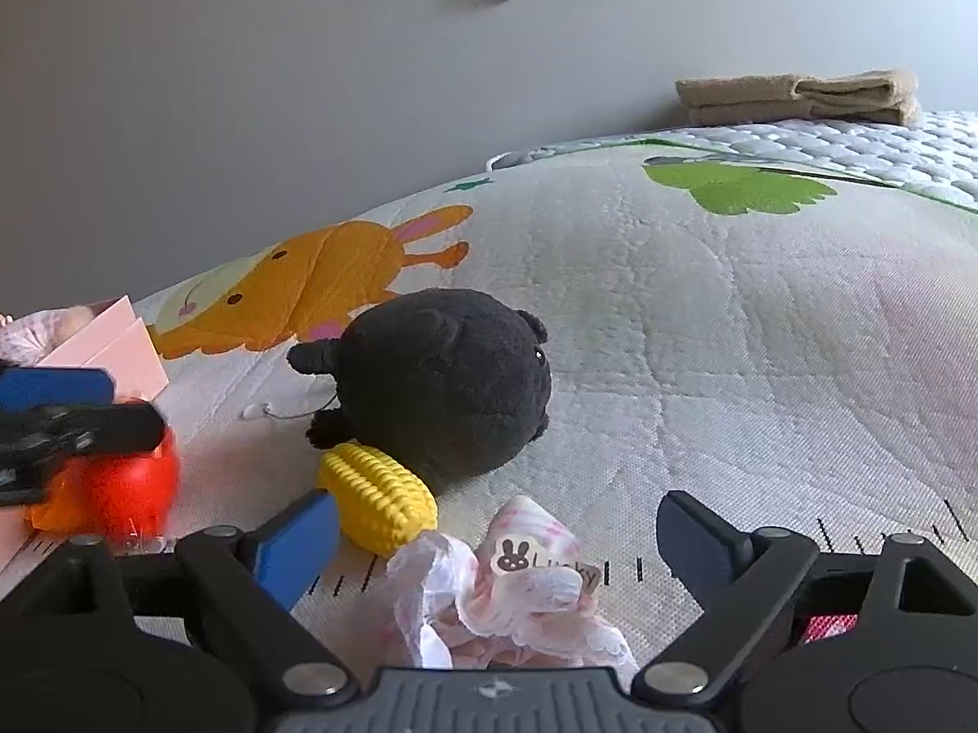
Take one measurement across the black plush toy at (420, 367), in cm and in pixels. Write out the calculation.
True size: about 6.9 cm
Edges: (395, 299), (462, 479)
Size in pixels = sqrt((462 - 395)^2 + (479 - 299)^2) = 192 px
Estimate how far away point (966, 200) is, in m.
0.430
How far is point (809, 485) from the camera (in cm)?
18.1
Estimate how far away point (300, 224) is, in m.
1.142
